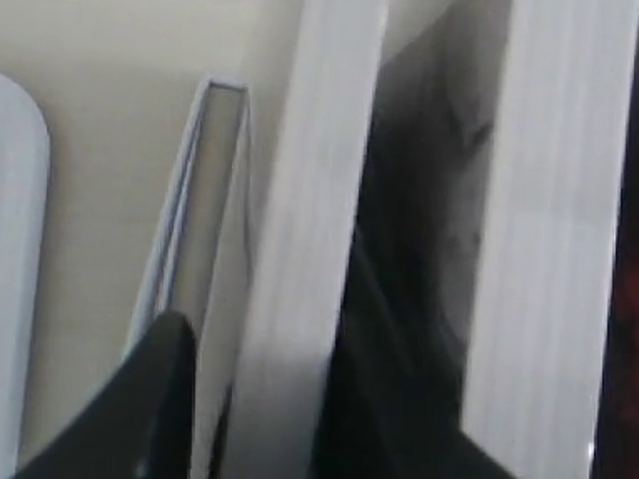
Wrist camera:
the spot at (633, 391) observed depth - 13.9 cm
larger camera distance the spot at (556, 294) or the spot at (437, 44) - the spot at (437, 44)
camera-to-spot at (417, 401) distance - 9.5 cm
